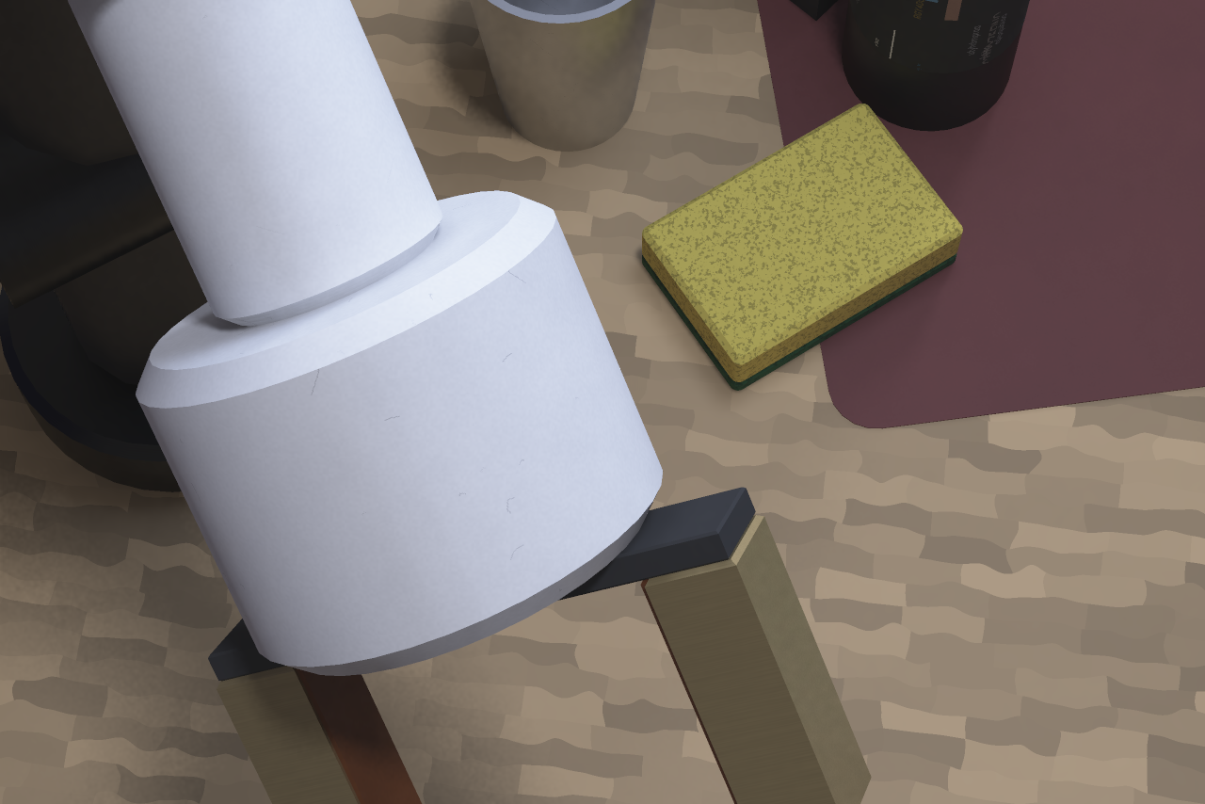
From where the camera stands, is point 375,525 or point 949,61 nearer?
point 375,525

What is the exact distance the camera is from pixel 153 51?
1.476ft

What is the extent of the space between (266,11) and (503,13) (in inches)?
15.10

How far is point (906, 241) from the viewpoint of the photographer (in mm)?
879

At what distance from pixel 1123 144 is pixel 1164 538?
145 millimetres

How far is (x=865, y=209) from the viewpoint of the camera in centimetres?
88.4

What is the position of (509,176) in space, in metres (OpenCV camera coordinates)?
(-0.032, -0.078, 0.918)

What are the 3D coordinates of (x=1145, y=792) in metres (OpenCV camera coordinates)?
(0.170, 0.122, 0.830)

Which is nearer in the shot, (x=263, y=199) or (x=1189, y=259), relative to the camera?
(x=263, y=199)

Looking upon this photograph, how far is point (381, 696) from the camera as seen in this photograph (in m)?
0.84

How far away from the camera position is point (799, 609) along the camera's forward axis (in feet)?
1.61

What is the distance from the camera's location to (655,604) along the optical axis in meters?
0.48

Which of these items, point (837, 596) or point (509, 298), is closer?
point (509, 298)

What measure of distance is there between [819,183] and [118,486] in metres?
0.25

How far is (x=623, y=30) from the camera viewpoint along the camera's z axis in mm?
844

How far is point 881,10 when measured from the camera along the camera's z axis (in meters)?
0.87

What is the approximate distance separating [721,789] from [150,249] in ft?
0.81

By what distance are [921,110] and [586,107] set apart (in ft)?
0.38

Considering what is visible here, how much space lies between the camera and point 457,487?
0.45 metres

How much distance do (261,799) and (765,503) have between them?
189 mm

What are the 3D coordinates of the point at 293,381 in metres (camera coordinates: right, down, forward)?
(-0.052, -0.003, 0.447)
